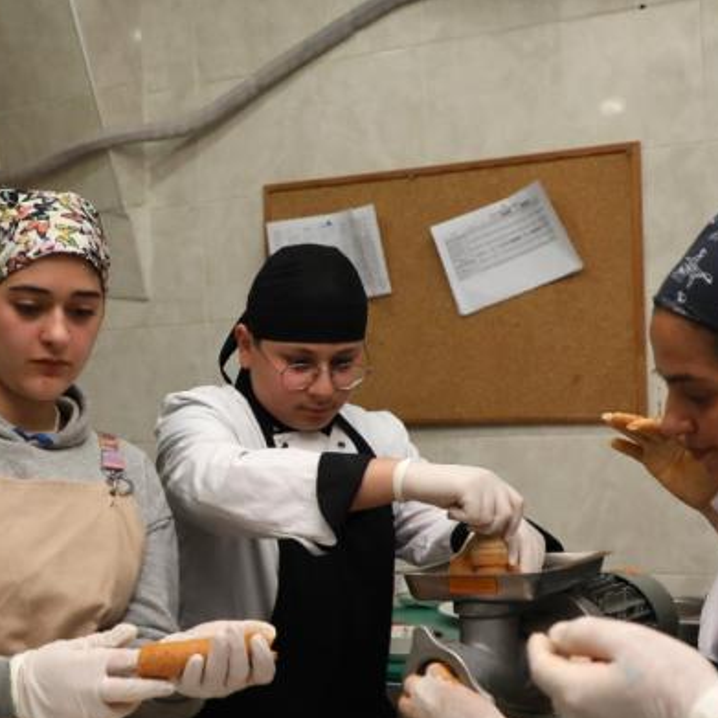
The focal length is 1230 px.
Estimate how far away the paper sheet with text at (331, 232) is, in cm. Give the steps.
Edge pixels: (267, 251), (384, 252)
Actual size ≈ 35.8 cm
Size in pixels = √((384 − 267)² + (252 − 251)²) = 117 px
Depth = focal length × actual size ÷ size in pixels = 1230 × 35.8 ÷ 117 = 376.4 cm
